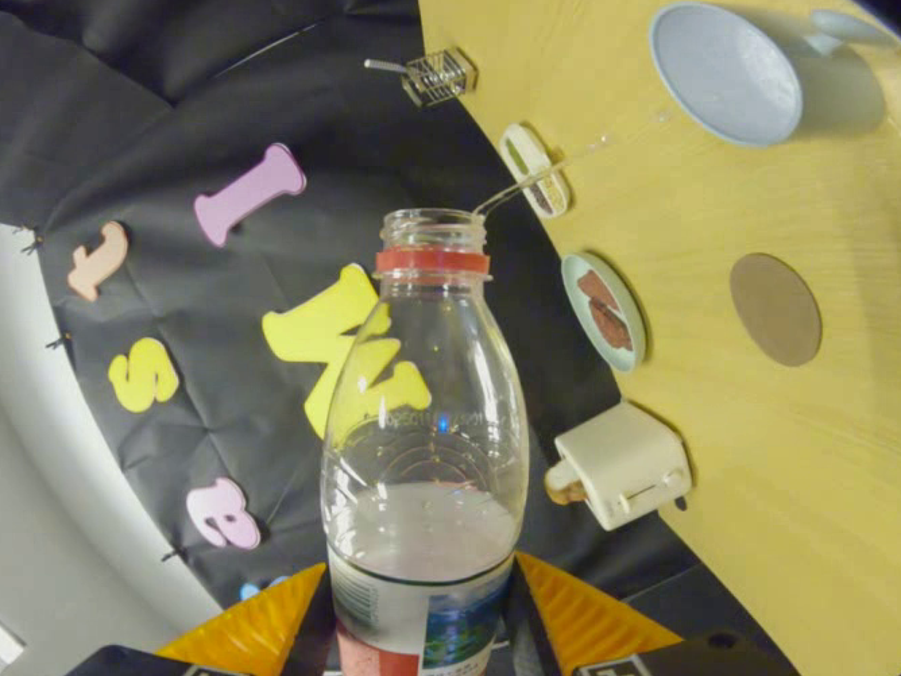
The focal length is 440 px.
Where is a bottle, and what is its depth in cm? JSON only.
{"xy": [428, 413], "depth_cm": 9.7}
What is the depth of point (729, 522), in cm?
48.3
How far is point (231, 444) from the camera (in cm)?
112.7
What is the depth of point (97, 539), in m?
1.590
